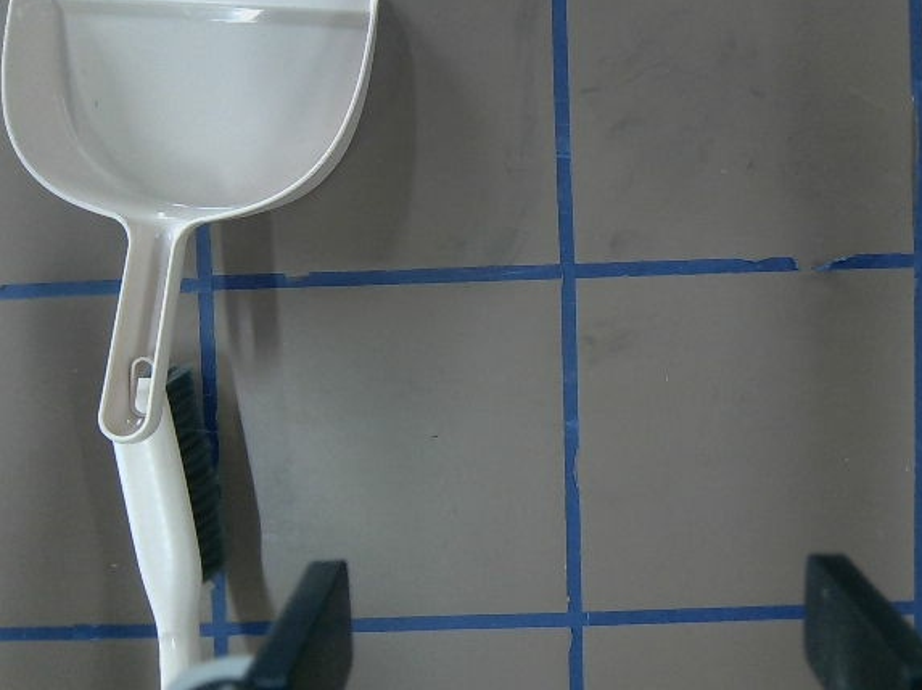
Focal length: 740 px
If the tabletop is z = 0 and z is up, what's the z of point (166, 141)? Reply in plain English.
It's 0 mm up.
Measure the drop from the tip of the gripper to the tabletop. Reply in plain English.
I'd estimate 342 mm.
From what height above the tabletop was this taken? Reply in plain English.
The camera is at 499 mm.
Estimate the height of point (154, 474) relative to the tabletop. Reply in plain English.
It's 53 mm up.
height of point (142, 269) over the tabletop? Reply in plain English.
Its height is 63 mm.
